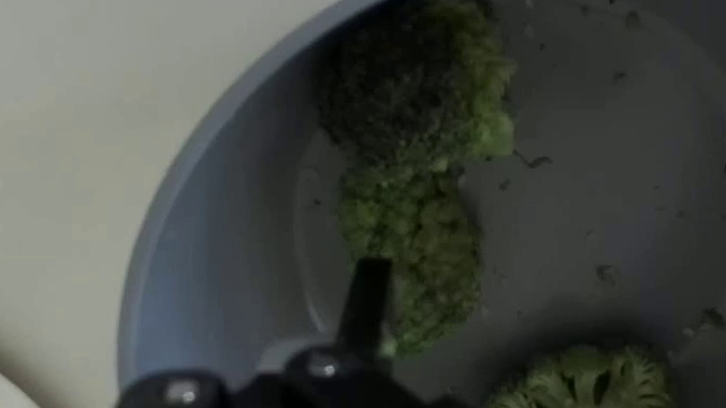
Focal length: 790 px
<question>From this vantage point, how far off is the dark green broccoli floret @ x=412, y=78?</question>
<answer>0.207 meters</answer>
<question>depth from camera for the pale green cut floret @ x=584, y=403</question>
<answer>0.261 meters</answer>
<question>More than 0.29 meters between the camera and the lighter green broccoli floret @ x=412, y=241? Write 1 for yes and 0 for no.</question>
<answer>0</answer>
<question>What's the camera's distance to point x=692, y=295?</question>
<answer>0.273 meters</answer>
